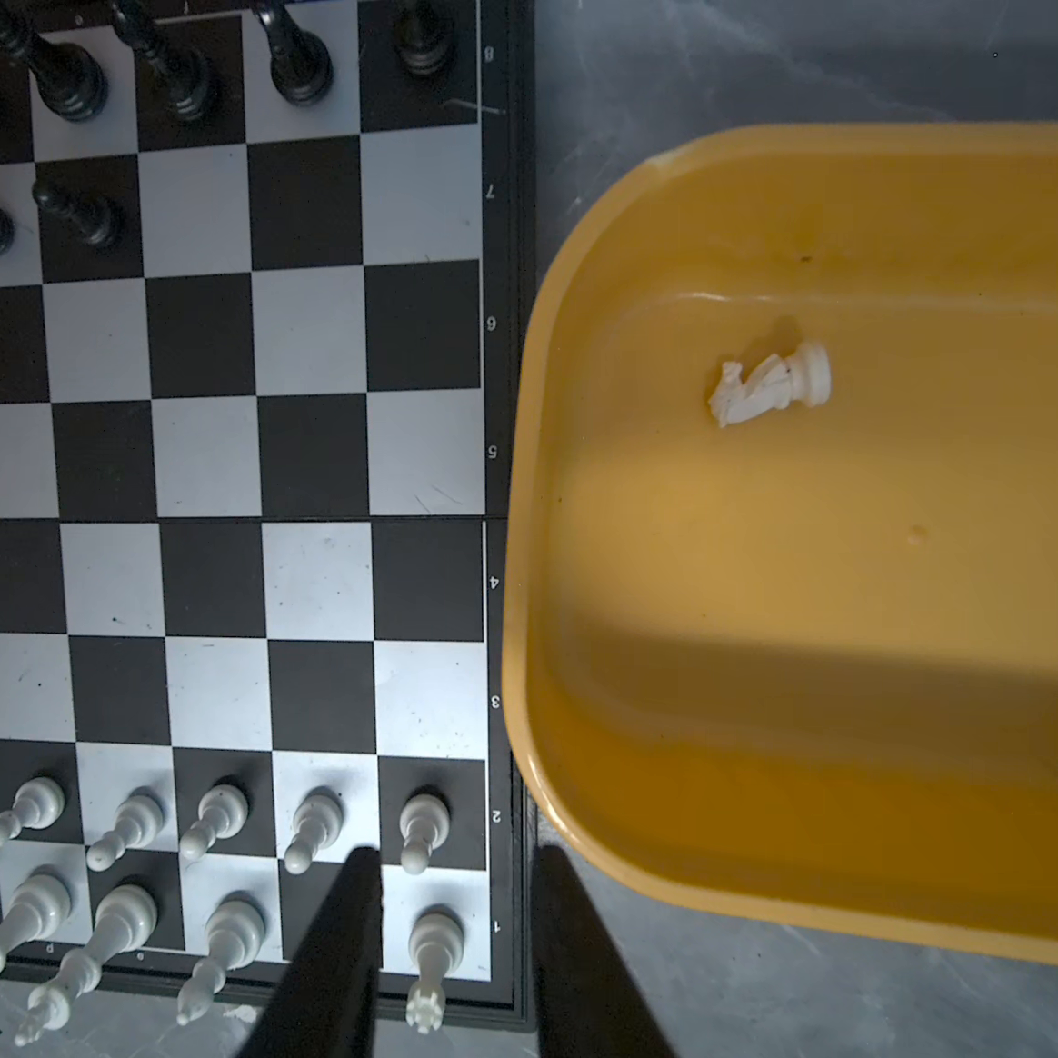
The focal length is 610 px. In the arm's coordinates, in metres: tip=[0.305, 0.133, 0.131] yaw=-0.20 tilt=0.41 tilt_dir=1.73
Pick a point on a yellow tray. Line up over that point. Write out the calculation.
Yellow tray: pixel (545, 396)
Going straight down, the gripper lands at: (495, 673)
Error right in the image ≈ 0.014 m
Error up in the image ≈ 0.075 m
Image right, in the arm's axes = (cos(yaw), sin(yaw)) = (cos(-0.20), sin(-0.20)) = (0.980, -0.199)
Image up, in the arm's axes = (-sin(yaw), cos(yaw)) = (0.199, 0.980)
Move = error right × image right + error up × image up = 0.014 × (0.980, -0.199) + 0.075 × (0.199, 0.980) = (0.029, 0.071) m
Goal = tip + move = (0.305, 0.133) + (0.029, 0.071) = (0.334, 0.204) m
Distance to move = √(0.029² + 0.071²) = 0.077 m
Lined up to begin with (within 0.02 m)? 0.077 ≥ 0.02, so no
